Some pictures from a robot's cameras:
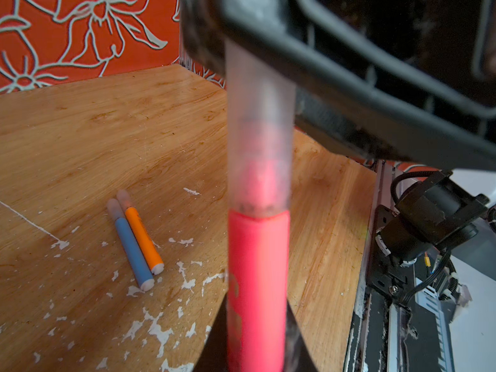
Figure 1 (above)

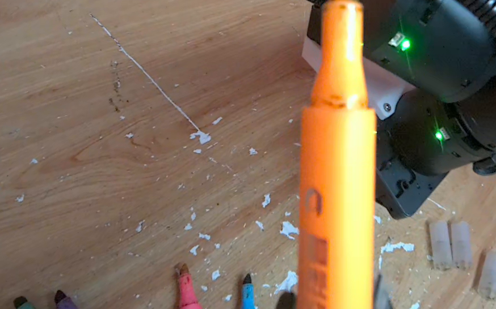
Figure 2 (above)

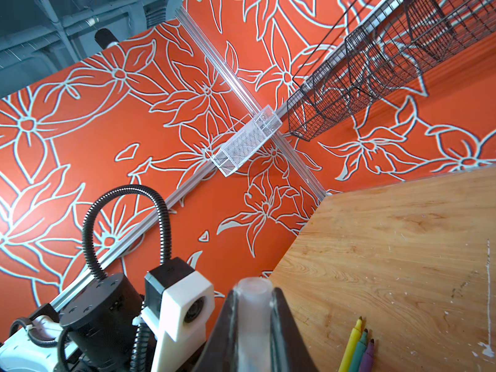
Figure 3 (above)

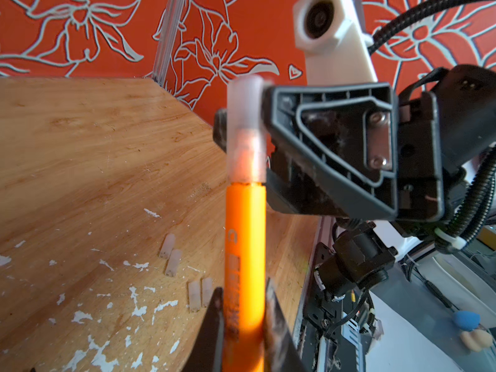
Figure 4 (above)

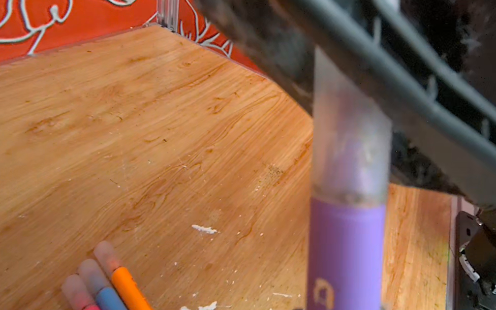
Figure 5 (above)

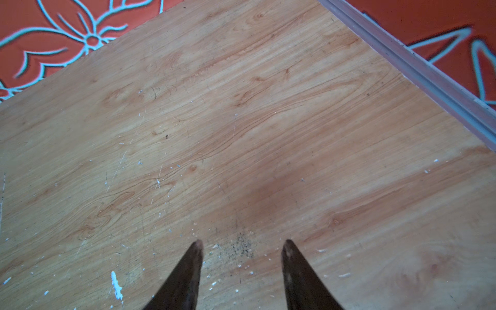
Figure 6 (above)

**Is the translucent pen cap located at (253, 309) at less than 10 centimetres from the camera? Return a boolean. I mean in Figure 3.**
true

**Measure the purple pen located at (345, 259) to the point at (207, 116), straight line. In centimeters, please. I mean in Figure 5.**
54.0

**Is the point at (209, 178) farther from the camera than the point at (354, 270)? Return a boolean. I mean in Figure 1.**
true

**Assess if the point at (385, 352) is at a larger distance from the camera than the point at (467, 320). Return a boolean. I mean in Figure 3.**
true

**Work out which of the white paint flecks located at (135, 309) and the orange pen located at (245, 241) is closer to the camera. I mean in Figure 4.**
orange pen

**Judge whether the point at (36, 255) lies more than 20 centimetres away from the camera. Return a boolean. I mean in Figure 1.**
true

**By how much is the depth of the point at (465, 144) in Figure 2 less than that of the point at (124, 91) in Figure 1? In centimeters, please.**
32.8

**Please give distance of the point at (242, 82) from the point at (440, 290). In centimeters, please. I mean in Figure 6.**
26.3

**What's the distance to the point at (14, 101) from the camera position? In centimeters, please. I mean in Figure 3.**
61.8

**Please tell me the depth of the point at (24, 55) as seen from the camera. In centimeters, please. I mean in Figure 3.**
183.5

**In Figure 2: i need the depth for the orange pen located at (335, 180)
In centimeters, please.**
7.3

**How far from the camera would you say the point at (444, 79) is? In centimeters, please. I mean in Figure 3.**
42.3

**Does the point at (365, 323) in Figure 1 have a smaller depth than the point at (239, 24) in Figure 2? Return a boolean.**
true

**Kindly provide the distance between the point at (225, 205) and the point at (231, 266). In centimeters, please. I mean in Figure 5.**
8.2

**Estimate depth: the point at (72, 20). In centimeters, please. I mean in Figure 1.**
47.0

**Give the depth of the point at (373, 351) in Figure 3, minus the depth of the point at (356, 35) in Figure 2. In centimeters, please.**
26.7

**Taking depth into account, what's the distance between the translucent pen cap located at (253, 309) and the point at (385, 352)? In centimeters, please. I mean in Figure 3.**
38.9

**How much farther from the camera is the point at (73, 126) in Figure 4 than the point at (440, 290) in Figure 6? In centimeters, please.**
27.4

